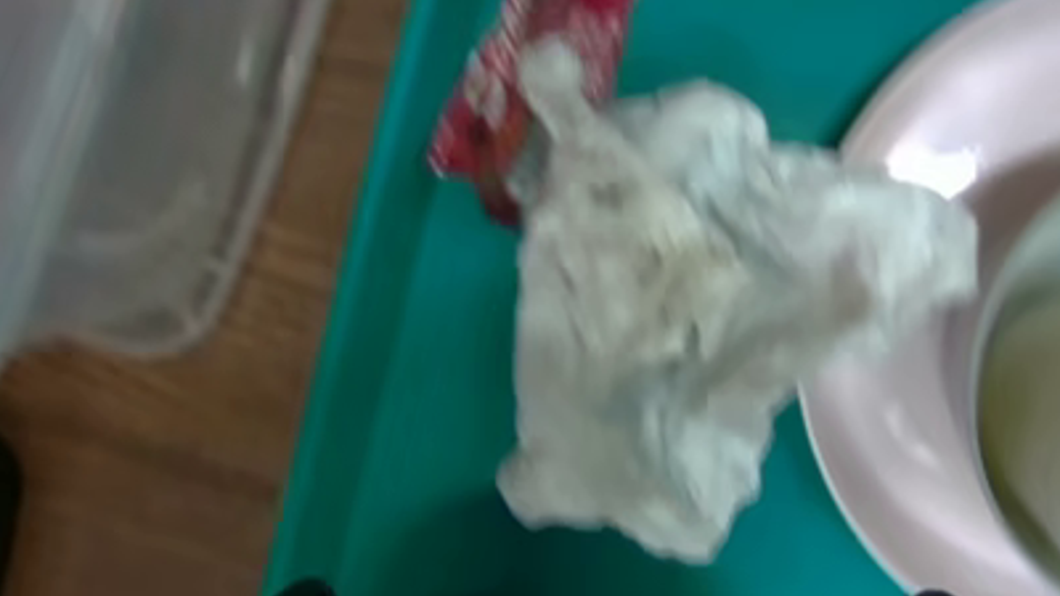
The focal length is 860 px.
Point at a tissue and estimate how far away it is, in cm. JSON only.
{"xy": [732, 258], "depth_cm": 20.2}
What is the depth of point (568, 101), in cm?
20.5
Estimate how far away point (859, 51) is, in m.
0.234
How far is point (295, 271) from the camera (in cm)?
24.4
